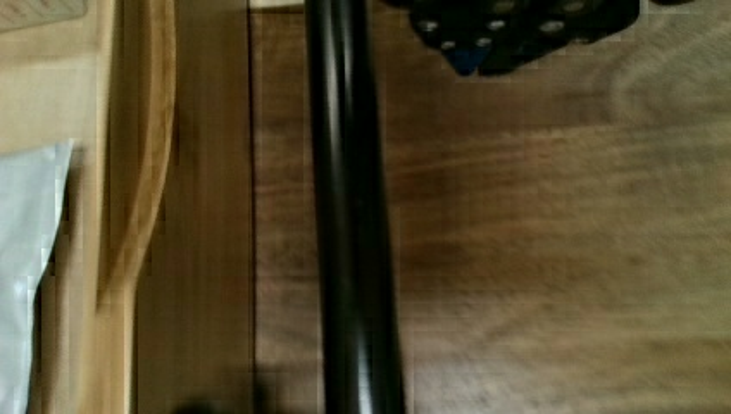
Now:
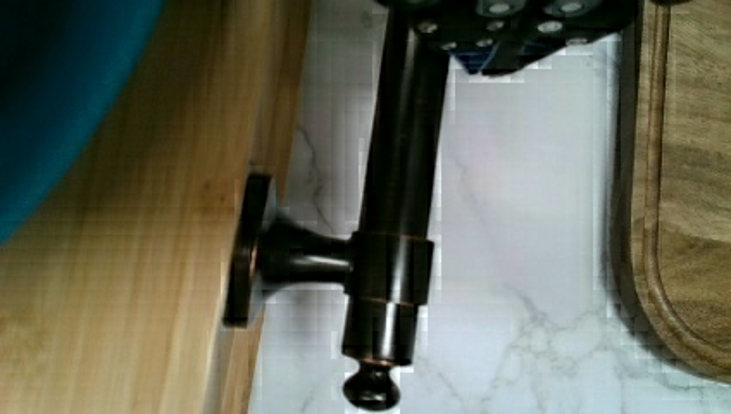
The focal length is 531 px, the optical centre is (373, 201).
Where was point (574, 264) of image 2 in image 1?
out of view
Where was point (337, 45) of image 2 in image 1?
out of view
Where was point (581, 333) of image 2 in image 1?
out of view
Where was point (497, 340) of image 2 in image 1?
out of view
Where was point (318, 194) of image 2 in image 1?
out of view
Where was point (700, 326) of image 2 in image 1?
out of view
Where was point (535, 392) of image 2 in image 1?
out of view
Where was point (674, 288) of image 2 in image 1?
out of view
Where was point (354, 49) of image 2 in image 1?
out of view
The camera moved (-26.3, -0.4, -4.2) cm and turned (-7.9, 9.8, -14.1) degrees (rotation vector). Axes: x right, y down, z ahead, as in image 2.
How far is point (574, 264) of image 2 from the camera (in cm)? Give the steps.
Same point in image 1: out of view, so can't triangulate
Depth by eye ~ 25.3 cm
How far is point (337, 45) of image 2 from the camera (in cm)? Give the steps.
Same point in image 1: out of view, so can't triangulate
Depth by eye ~ 25.1 cm
